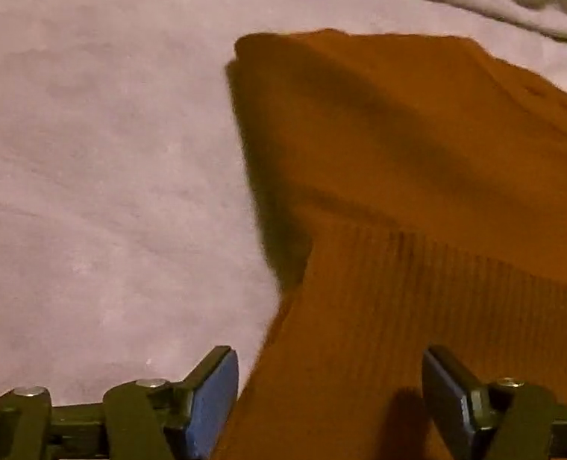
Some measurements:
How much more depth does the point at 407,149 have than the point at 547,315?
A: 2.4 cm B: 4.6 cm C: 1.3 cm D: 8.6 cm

D

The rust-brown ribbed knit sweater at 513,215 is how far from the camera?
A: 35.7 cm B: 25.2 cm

B

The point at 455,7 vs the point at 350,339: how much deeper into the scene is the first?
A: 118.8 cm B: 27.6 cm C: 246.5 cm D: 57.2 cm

B

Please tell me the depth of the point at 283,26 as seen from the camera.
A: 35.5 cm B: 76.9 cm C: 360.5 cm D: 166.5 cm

A

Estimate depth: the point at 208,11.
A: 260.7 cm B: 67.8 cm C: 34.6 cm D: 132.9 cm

C

